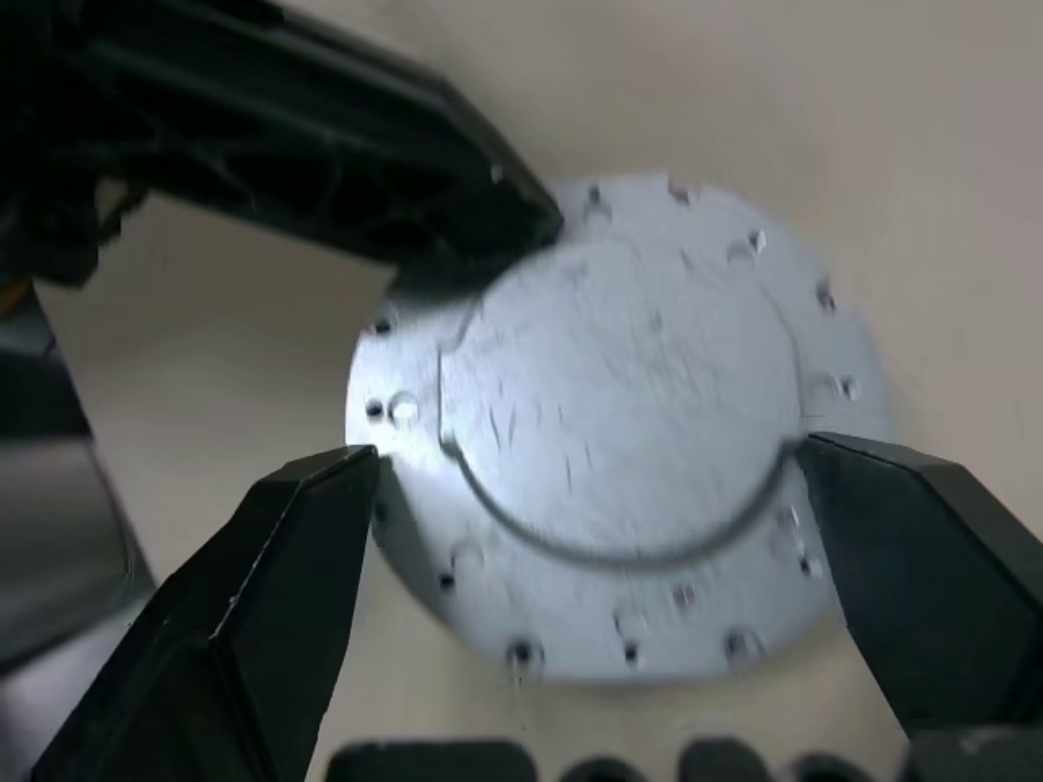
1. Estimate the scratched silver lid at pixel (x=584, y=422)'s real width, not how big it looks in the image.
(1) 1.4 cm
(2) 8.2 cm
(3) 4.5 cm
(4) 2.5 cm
(2) 8.2 cm
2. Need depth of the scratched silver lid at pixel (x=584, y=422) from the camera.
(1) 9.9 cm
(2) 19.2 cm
(1) 9.9 cm
